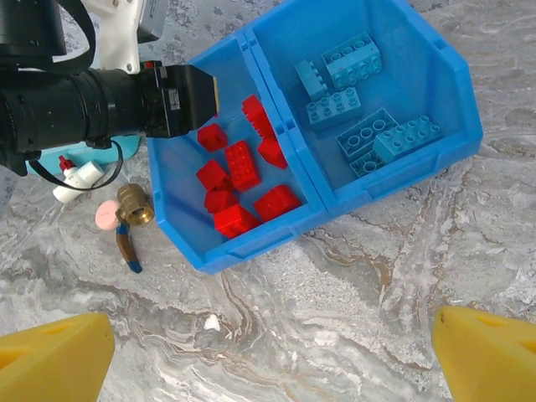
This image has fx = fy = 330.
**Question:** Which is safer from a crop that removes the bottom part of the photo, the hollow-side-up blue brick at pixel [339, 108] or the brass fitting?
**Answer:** The hollow-side-up blue brick.

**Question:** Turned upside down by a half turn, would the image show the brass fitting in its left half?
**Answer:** No.

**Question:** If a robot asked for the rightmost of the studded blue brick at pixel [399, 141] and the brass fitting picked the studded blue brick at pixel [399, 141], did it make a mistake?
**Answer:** No.

